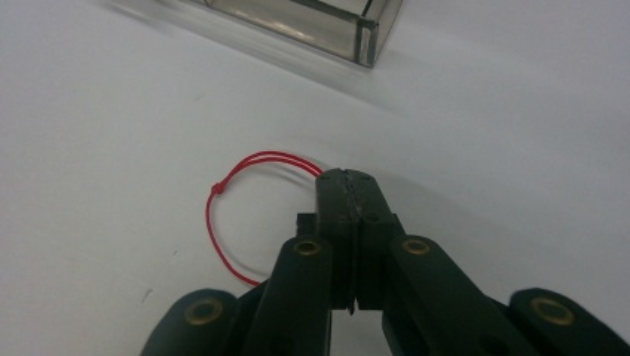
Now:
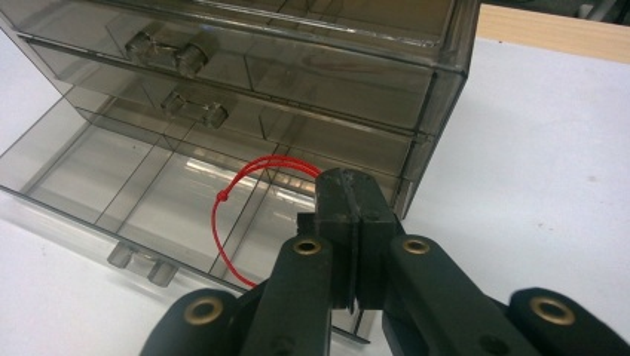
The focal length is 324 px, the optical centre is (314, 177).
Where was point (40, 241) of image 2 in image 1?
out of view
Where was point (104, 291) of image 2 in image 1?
[88, 16]
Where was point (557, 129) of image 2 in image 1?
out of view
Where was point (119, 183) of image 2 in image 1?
out of view
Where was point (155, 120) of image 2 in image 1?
out of view
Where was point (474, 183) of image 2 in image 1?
out of view
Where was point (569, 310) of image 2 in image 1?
on the gripper
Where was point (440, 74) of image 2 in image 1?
moved
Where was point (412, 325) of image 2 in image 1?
on the gripper
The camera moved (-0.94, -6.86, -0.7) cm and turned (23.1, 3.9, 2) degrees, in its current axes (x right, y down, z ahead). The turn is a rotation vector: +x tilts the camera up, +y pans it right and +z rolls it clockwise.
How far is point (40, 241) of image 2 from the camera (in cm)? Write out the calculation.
In image 1: out of view, so can't triangulate
Depth ≈ 18.6 cm
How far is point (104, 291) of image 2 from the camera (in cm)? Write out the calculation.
In image 1: (88, 16)
Lens distortion: small
Corrected for the turn = (88, 16) rotated by (-23.1, -3.9, -2) degrees = (76, 162)
Disparity in y = 162 − 291 = -129 px
Pixels from centre = 162 − 177 = -15 px
Depth = (focal length × move down − pixels from centre × move ahead) / disparity = (324 × (-6.86) − (-15) × (-0.7)) / (-129) = (-2222.64 − 10.5) / (-129) = -2233.14 / (-129) = 17.3 cm
